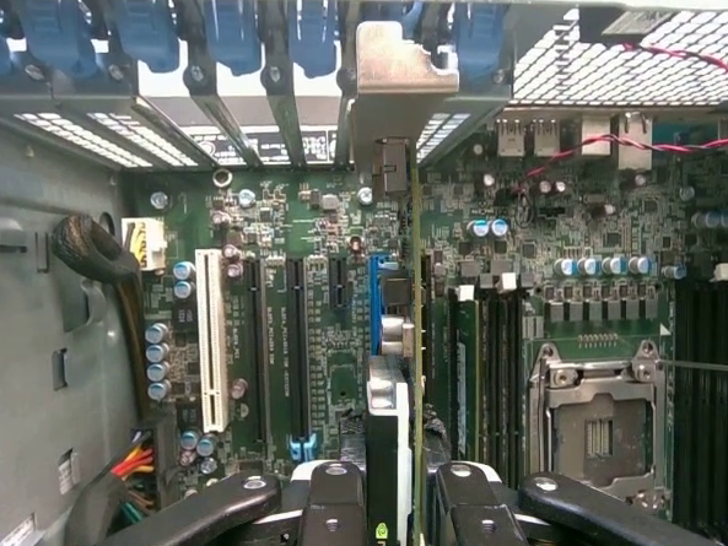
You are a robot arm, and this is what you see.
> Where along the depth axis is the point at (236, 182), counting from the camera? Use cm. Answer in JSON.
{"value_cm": 24}
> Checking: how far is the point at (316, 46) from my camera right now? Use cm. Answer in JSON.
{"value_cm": 12}
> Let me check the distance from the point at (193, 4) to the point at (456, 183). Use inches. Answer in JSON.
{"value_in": 6}
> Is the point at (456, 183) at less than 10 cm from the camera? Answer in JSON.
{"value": false}
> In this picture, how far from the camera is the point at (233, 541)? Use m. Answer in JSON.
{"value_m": 0.09}
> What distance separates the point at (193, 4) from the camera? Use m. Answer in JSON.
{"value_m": 0.12}
